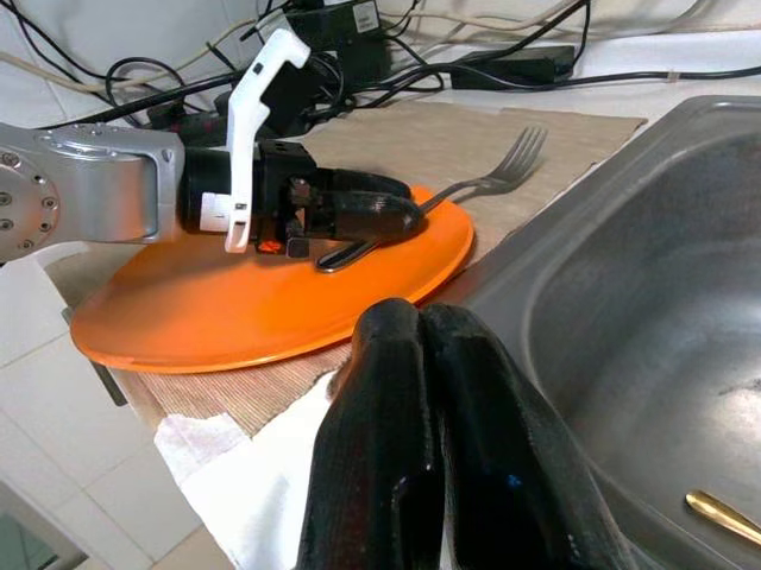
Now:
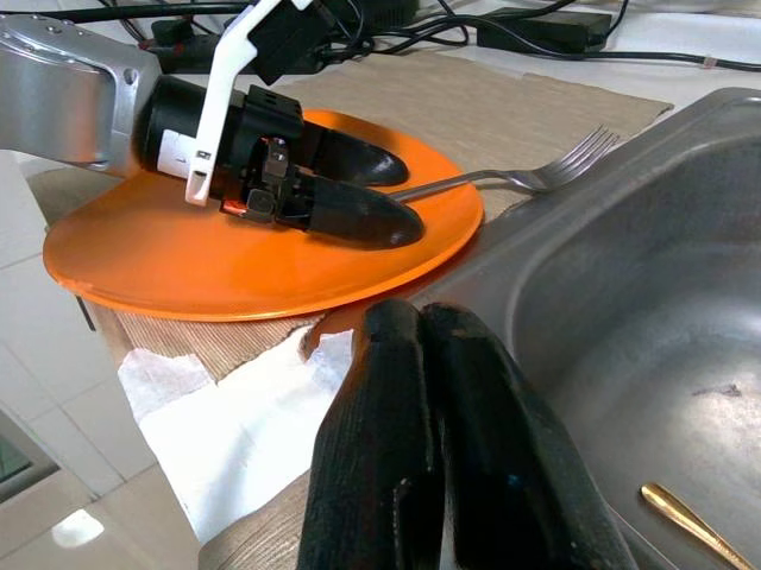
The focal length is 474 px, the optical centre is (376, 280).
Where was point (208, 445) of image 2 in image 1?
[251, 500]
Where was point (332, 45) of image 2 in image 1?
[316, 107]
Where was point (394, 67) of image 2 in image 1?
[377, 118]
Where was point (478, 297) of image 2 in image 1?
[491, 323]
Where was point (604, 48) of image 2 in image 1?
[572, 76]
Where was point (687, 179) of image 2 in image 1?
[673, 186]
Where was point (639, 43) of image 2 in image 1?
[604, 67]
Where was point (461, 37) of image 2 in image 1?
[437, 83]
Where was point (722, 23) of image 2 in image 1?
[677, 40]
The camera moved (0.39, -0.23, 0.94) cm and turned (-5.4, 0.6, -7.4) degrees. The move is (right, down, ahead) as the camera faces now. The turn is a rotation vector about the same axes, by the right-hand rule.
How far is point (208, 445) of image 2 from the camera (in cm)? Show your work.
In image 1: (251, 500)
Lens distortion: small
With the camera's turn undone = (251, 500) rotated by (5.4, -0.6, 7.4) degrees = (227, 431)
Parallax in x = 227 − 208 = 19 px
Pixels from centre = 227 − 376 = -149 px
Depth = (focal length × move right − pixels from centre × move ahead) ÷ parallax = (474 × 0.39 − (-149) × 0.94) ÷ 19 = (184.86 − (-140.06)) ÷ 19 = 324.92 ÷ 19 = 17.1 cm
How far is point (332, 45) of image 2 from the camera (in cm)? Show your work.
In image 1: (316, 107)
Lens distortion: small
With the camera's turn undone = (316, 107) rotated by (5.4, -0.6, 7.4) degrees = (335, 47)
Parallax in x = 335 − 332 = 3 px, too small to triangulate
Depth by eye ≈ 57.4 cm
